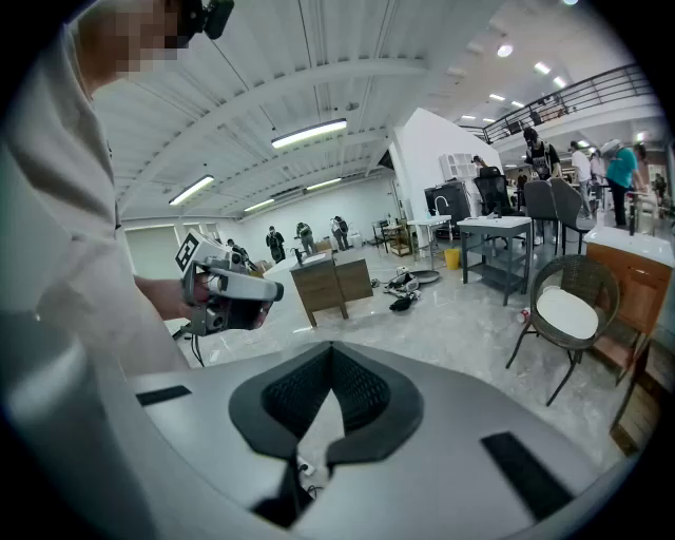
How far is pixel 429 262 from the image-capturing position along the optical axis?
2.726 m

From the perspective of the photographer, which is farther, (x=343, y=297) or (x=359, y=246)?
(x=359, y=246)

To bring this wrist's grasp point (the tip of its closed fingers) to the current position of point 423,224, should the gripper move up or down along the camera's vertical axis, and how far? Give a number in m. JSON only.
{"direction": "up", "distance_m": 0.733}

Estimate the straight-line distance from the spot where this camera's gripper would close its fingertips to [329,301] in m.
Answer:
1.783

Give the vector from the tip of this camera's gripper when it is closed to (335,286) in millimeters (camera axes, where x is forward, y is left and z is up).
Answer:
(1704, -9, -179)

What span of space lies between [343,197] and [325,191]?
62.8 cm

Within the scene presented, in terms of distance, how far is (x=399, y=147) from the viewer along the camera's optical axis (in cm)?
263.2

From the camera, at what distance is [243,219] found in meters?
4.951

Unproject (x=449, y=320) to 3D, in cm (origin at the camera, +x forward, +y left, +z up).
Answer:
(130.4, -109.1, -51.8)

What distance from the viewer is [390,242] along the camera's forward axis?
417.9cm

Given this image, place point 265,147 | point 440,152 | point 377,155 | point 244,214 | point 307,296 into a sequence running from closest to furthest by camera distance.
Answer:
point 307,296, point 265,147, point 440,152, point 377,155, point 244,214

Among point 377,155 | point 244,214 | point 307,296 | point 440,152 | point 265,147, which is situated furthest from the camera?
point 244,214

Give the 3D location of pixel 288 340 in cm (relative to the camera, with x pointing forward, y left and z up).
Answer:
(178.4, 56.7, -89.0)

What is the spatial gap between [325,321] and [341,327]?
288 mm

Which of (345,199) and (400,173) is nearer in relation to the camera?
(400,173)

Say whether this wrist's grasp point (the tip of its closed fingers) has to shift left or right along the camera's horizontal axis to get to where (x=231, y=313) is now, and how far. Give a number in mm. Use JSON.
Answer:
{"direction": "left", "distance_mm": 165}

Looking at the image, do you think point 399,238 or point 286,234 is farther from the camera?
point 286,234

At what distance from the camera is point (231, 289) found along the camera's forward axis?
0.193 metres

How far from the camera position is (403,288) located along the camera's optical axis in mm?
2047

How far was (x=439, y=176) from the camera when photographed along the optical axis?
3309 millimetres

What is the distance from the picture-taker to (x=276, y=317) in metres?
2.411

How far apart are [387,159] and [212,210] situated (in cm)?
594.7

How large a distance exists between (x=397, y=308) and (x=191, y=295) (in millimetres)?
1870

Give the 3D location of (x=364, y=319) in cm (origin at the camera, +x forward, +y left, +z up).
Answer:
(181.1, -33.5, -62.2)

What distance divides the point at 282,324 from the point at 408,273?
198.5 centimetres

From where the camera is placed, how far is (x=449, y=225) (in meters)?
2.250

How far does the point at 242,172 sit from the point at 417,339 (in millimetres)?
4533
